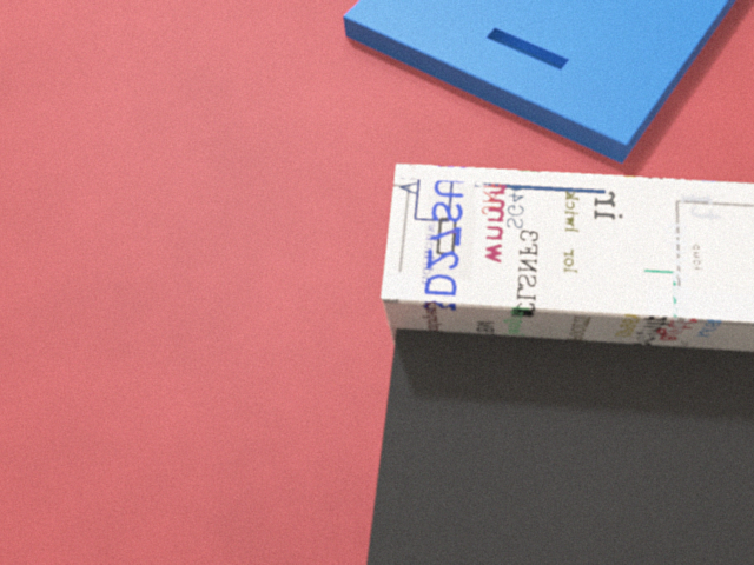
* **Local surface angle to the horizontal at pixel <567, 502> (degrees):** 0°
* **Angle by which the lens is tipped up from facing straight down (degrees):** 33°
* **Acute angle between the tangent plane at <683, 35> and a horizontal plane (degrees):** 0°
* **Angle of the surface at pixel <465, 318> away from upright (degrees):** 10°
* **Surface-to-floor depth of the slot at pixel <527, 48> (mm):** 5 mm
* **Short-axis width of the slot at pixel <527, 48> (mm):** 8 mm
